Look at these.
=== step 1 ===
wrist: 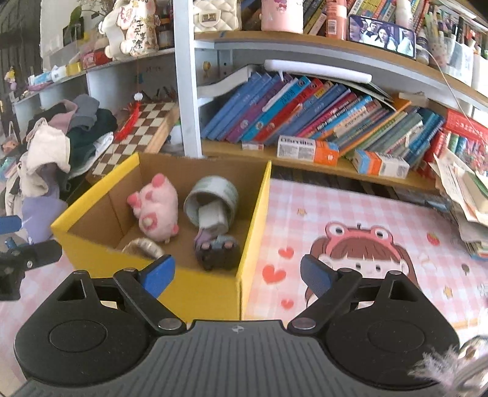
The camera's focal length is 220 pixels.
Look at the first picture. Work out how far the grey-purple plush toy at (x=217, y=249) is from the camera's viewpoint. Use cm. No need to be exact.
30
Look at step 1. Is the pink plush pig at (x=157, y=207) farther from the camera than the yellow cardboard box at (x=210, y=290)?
Yes
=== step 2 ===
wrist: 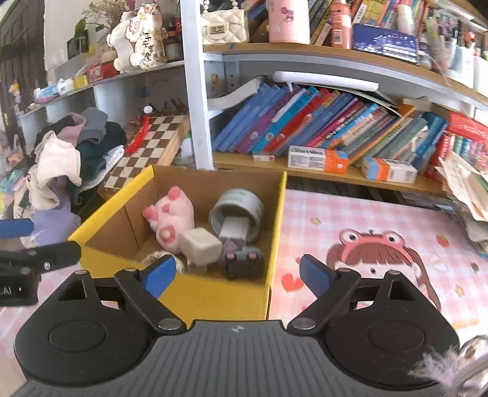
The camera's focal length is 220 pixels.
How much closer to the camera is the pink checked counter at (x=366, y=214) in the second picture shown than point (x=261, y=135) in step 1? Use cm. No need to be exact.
13
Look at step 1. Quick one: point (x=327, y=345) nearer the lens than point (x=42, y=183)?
Yes
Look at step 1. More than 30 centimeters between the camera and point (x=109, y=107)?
Yes
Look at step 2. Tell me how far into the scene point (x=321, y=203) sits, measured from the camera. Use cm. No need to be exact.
47
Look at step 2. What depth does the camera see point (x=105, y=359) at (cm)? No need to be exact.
4
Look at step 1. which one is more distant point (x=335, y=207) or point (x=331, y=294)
point (x=335, y=207)
